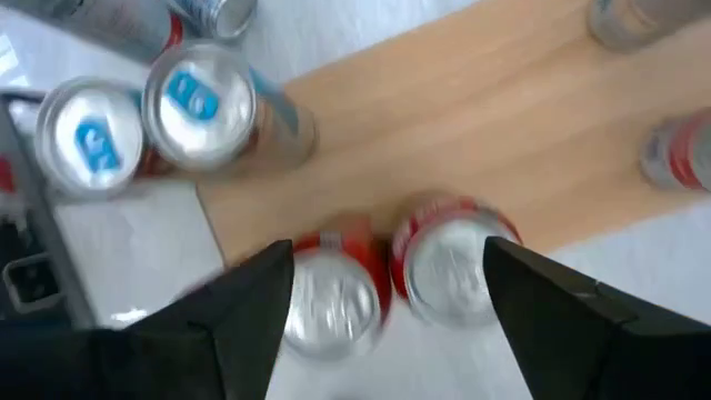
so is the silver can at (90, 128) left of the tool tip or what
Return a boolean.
True
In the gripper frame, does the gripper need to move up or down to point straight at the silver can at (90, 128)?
Up
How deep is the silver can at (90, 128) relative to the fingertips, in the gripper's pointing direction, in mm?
66 mm
